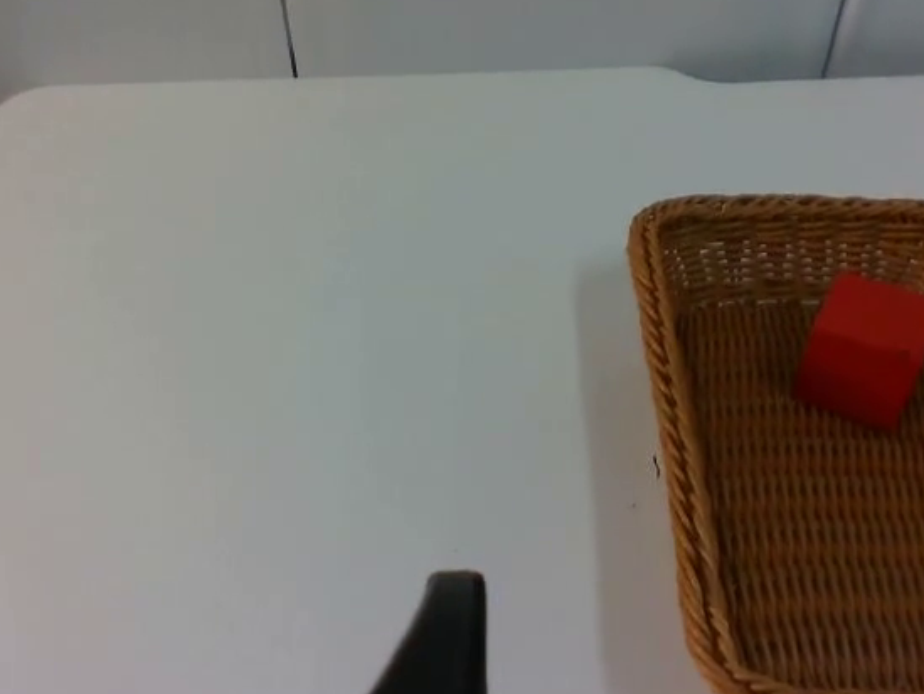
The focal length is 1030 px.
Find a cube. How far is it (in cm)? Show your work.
Pixel: (864, 359)
Edge pixels: (843, 414), (890, 284)
Size in the image = √((890 - 843)² + (414 - 284)²) = 138 px
Physical size ≈ 6.7 cm
Distance = focal length × physical size / size in the image = 1030 × 6.7 / 138 = 50.0 cm
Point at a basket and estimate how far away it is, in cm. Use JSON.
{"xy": [837, 539], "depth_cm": 46.9}
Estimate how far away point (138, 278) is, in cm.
61.5
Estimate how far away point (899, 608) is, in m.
0.446
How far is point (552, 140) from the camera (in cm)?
71.4
